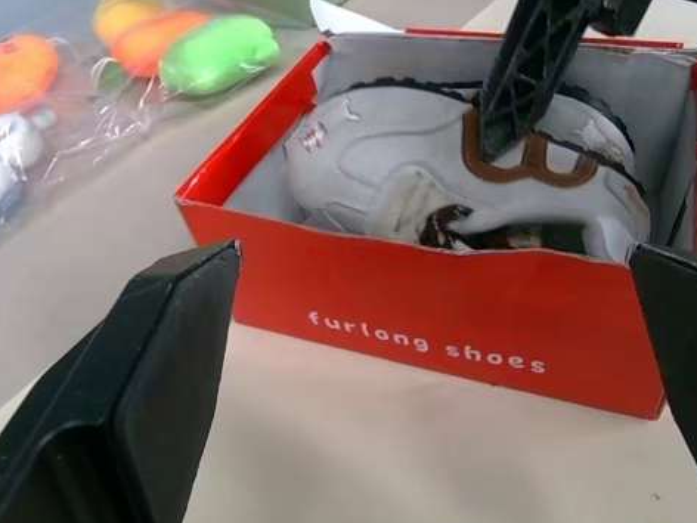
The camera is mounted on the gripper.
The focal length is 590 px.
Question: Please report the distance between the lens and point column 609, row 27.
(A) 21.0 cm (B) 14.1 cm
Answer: (A)

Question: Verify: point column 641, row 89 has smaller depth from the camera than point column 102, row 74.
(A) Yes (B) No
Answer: (A)

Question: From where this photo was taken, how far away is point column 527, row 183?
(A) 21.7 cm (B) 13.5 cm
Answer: (A)

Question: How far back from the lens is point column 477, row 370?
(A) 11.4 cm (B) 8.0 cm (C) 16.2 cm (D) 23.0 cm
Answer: (D)

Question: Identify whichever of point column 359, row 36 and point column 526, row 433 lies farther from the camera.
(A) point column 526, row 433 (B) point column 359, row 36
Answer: (B)

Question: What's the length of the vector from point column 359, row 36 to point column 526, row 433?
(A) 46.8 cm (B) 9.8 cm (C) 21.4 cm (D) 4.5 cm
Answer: (C)

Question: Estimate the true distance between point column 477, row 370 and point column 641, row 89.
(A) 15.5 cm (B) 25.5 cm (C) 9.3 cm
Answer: (A)

